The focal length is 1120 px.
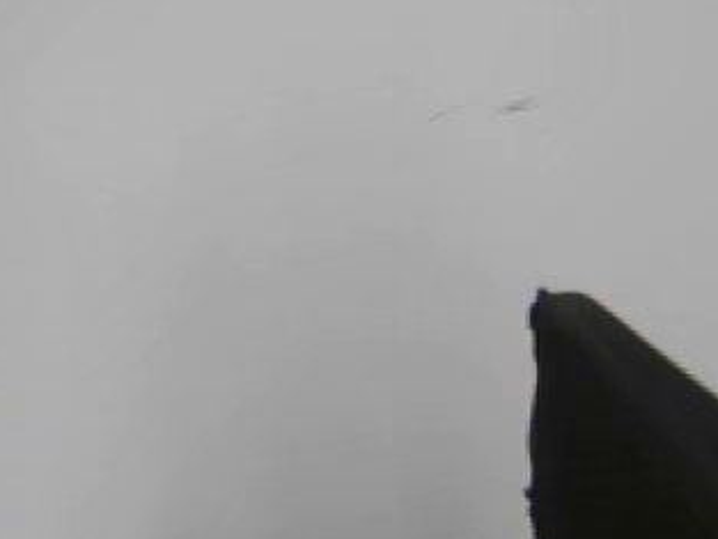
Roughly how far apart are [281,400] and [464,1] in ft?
0.549

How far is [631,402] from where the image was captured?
9.8 cm

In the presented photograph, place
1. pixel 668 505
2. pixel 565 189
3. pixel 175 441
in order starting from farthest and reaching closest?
pixel 565 189
pixel 175 441
pixel 668 505

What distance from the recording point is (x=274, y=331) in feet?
1.142

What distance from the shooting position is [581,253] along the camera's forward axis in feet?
1.212

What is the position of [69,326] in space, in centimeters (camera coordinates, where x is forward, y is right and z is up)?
(34.3, -8.9, -1.8)

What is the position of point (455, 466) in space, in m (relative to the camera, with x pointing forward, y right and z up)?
(0.334, 0.027, -0.056)

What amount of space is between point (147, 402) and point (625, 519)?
25.0 centimetres

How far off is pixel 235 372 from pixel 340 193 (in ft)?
0.233

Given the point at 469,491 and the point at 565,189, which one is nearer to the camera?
the point at 469,491

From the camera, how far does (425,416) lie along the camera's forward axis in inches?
13.39

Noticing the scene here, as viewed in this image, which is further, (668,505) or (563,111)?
(563,111)

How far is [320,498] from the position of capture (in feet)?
1.071

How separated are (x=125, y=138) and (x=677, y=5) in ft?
0.679

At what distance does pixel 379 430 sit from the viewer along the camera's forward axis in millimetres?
337

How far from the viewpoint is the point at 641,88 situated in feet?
1.314

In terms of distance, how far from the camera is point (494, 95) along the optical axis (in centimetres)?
39.4

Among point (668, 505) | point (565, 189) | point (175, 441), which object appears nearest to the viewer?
point (668, 505)

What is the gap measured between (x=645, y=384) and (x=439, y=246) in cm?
26.5

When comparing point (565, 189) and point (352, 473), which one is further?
point (565, 189)

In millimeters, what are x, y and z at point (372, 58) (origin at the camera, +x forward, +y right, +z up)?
(397, 5, 75)

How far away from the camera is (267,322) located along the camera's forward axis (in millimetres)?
349

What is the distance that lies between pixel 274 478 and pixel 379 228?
0.088 meters
